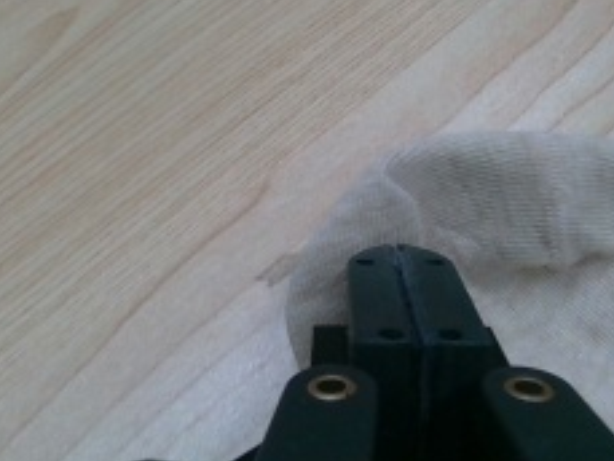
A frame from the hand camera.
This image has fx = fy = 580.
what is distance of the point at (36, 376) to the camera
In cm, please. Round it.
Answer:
About 12 cm
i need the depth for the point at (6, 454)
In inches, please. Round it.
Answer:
About 4 in
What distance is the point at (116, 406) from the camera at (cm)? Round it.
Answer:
About 11 cm
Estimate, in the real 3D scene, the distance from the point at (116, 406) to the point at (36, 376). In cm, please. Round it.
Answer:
About 2 cm
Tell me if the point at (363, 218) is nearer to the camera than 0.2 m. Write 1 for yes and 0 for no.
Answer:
1
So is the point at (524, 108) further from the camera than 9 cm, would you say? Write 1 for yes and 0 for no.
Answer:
1
